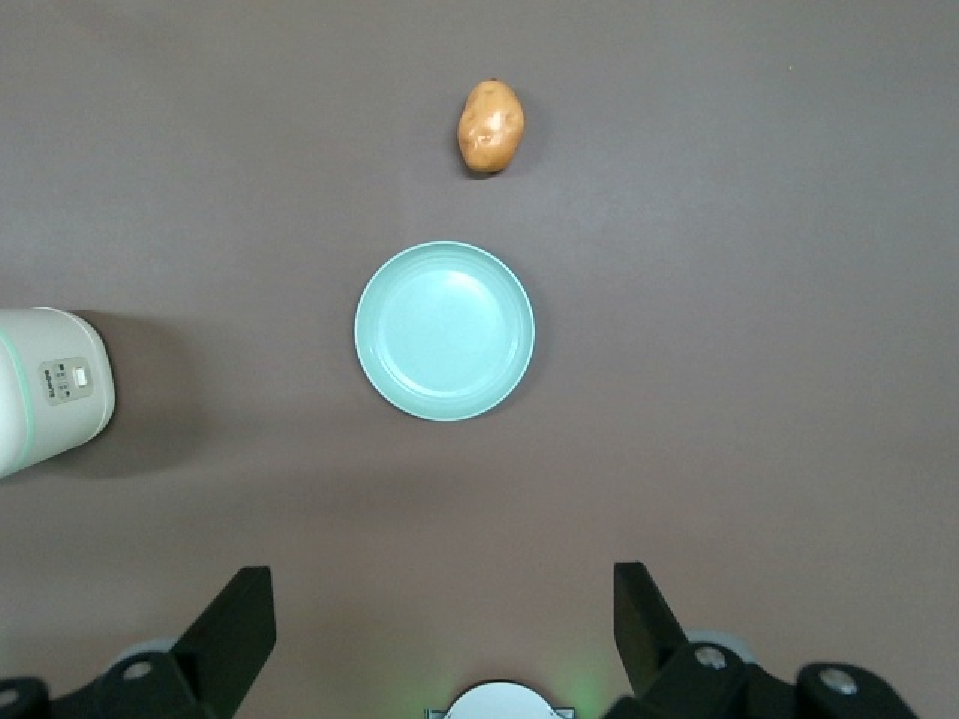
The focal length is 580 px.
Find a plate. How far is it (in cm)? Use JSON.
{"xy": [445, 330], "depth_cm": 65.2}
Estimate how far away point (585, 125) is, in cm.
63.3
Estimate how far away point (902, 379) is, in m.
0.67
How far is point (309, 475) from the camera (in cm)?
67.9
